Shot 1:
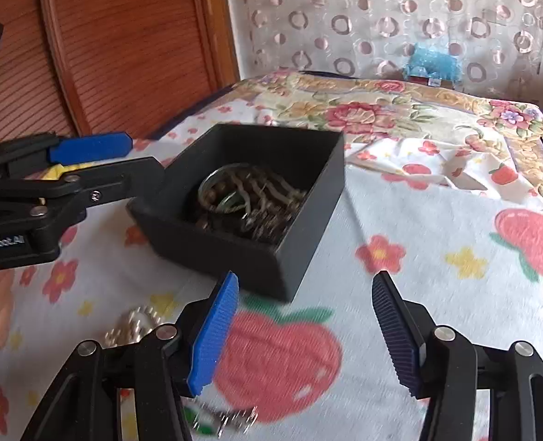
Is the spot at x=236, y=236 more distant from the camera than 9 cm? yes
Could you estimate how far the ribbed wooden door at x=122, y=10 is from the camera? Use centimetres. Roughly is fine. The camera is 70 cm from the ribbed wooden door at x=122, y=10.
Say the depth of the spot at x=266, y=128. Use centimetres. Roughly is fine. Depth: 24 cm.
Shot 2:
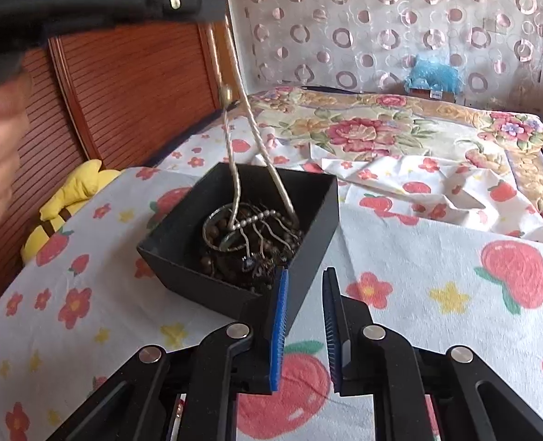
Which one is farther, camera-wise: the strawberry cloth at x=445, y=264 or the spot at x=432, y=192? The spot at x=432, y=192, I'd say.
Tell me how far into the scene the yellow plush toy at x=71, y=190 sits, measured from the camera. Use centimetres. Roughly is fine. 57 cm from the camera.
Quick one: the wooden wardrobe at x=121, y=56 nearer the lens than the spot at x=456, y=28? yes
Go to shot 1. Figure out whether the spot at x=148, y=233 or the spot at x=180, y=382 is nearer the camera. The spot at x=180, y=382 is closer.
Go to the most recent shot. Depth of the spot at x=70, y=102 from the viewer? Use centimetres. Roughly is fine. Around 68 cm.
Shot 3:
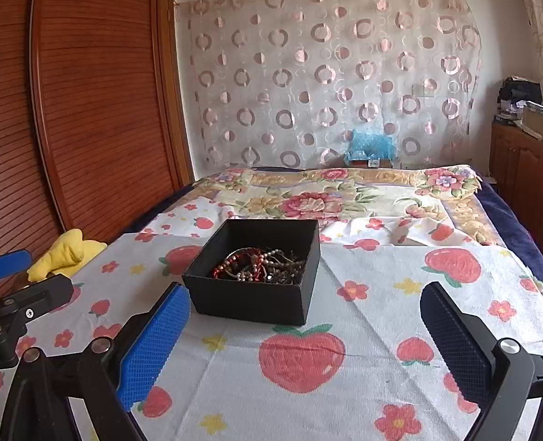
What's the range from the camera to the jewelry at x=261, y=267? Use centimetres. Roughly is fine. Close to 33 cm.
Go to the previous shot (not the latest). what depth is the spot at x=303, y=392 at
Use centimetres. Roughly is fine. 16 cm, roughly.
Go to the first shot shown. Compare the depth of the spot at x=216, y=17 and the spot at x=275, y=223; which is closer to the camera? The spot at x=275, y=223 sits closer.
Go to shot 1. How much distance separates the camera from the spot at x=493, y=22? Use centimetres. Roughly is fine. Maybe 102 cm.
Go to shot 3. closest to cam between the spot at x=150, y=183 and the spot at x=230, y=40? The spot at x=150, y=183, I think.
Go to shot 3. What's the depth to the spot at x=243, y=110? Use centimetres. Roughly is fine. About 213 cm.
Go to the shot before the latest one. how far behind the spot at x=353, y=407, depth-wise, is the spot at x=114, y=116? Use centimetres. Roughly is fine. By about 71 cm.
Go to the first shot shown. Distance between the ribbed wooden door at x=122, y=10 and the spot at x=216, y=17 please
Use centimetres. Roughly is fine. Estimated: 128 cm.
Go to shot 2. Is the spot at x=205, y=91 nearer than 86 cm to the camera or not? no
